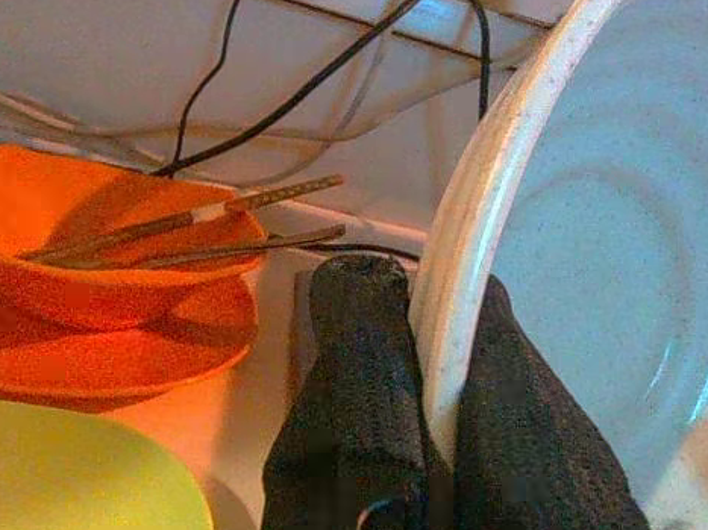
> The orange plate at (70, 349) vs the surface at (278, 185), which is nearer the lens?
the orange plate at (70, 349)
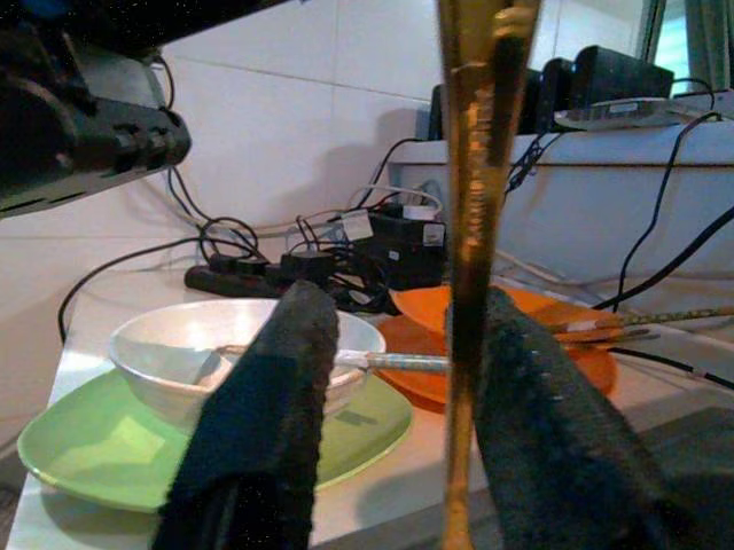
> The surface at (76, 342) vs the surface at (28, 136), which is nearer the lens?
the surface at (28, 136)
